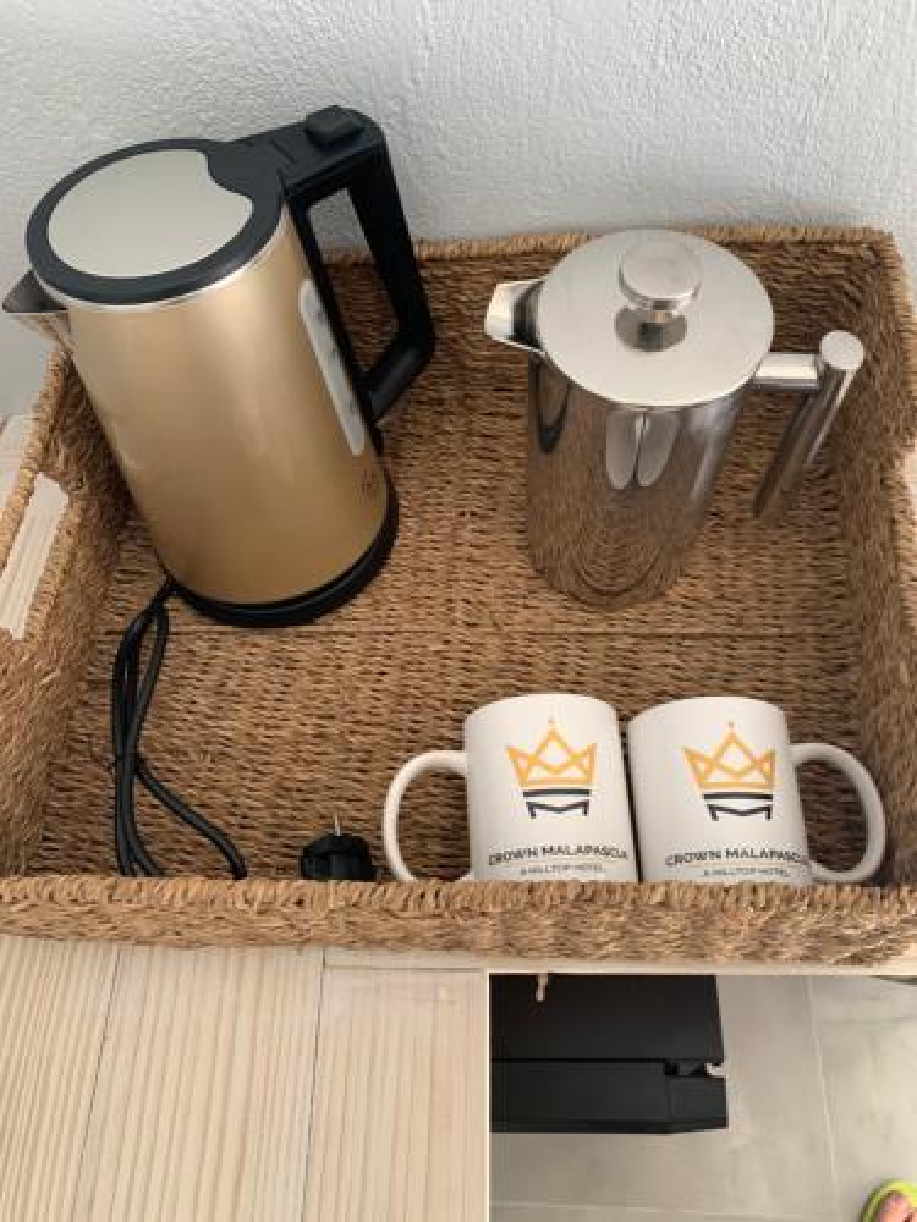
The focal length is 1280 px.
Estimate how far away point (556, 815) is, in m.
0.615
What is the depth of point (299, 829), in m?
0.691
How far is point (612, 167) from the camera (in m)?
0.705
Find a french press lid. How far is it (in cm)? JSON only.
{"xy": [654, 318], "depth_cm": 58.8}
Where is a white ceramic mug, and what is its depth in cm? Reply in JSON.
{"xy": [734, 795], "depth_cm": 61.3}
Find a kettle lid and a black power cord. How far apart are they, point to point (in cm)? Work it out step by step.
Kettle lid: at (152, 221), depth ≈ 57.8 cm
Black power cord: at (128, 746), depth ≈ 69.5 cm
Difference across the image ≈ 25.3 cm
Depth difference = 69.5 − 57.8 = 11.7 cm
Straight-line distance = √(difference across the image² + depth difference²) = √(25.3² + 11.7²) = 27.9 cm
